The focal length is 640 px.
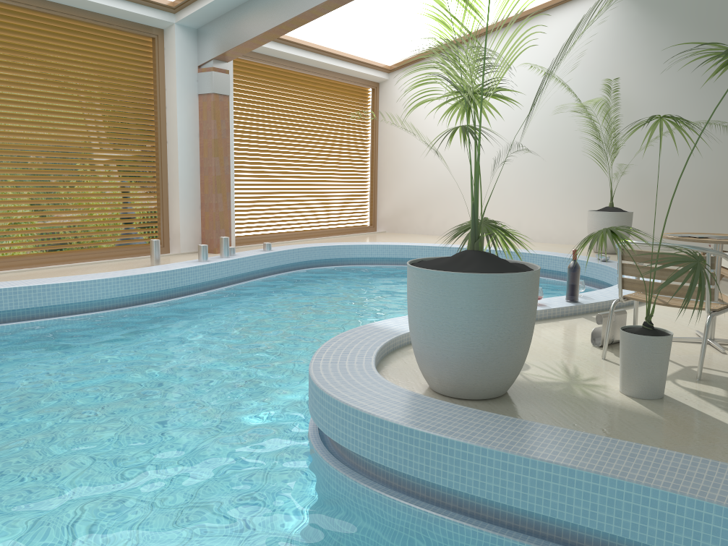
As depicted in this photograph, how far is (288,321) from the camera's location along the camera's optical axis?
597 centimetres

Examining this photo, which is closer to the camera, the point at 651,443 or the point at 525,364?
the point at 651,443

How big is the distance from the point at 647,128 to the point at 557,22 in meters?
2.38

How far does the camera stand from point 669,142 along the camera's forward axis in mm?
10132

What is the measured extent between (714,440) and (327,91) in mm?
10414

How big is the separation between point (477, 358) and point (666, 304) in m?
1.53

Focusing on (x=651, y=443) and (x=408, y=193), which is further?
(x=408, y=193)

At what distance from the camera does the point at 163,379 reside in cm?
420

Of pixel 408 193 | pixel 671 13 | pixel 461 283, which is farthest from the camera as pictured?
pixel 408 193

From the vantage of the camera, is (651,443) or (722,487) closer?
(722,487)

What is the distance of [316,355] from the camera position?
359 centimetres

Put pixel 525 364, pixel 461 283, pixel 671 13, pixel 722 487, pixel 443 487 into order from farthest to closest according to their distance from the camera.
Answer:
1. pixel 671 13
2. pixel 525 364
3. pixel 461 283
4. pixel 443 487
5. pixel 722 487

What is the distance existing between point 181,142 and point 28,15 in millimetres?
2257

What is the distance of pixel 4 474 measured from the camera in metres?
2.83

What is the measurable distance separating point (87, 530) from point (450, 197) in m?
10.6

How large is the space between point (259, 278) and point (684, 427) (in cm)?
630

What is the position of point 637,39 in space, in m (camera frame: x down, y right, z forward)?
(-3.72, 4.35, 10.22)

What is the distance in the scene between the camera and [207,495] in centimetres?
267

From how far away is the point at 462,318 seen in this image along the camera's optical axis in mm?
2948

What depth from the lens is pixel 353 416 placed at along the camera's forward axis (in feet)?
9.14

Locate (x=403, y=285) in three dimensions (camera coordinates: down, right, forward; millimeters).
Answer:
(156, 496, 8155)

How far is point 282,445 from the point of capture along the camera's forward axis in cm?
319

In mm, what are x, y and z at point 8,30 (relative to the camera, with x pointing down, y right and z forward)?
(-2696, -3960, 7125)
